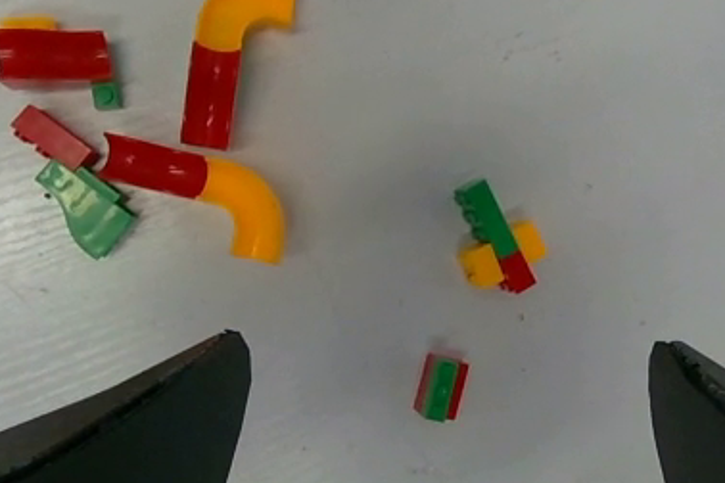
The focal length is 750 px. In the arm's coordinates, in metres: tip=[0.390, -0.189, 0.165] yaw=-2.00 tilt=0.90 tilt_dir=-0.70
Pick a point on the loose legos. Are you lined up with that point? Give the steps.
Loose legos: pixel (221, 165)
Spot straight below the gripper: (340, 298)
Gap right in the image ≈ -0.045 m
Gap up in the image ≈ 0.048 m
Image right, in the arm's axes = (cos(yaw), sin(yaw)) = (cos(-2.00), sin(-2.00)) = (-0.416, -0.909)
Image up, in the arm's axes = (-sin(yaw), cos(yaw)) = (0.909, -0.416)
Move = gap right × image right + gap up × image up = -0.045 × (-0.416, -0.909) + 0.048 × (0.909, -0.416) = (0.062, 0.021) m
Goal = tip + move = (0.390, -0.189) + (0.062, 0.021) = (0.452, -0.168) m
Distance to move = √(0.062² + 0.021²) = 0.065 m
Lined up (within 0.02 m)? 0.065 ≥ 0.02, so no
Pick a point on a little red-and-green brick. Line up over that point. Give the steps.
Little red-and-green brick: pixel (444, 388)
Spot straight below the gripper: (340, 298)
Gap right in the image ≈ 0.039 m
Gap up in the image ≈ -0.035 m
Image right, in the arm's axes = (cos(yaw), sin(yaw)) = (cos(-2.00), sin(-2.00)) = (-0.416, -0.909)
Image up, in the arm's axes = (-sin(yaw), cos(yaw)) = (0.909, -0.416)
Move = gap right × image right + gap up × image up = 0.039 × (-0.416, -0.909) + (-0.035) × (0.909, -0.416) = (-0.048, -0.021) m
Goal = tip + move = (0.390, -0.189) + (-0.048, -0.021) = (0.342, -0.210) m
Distance to move = √((-0.048)² + (-0.021)²) = 0.052 m
Lined up before the move (within 0.02 m)? 0.052 ≥ 0.02, so no
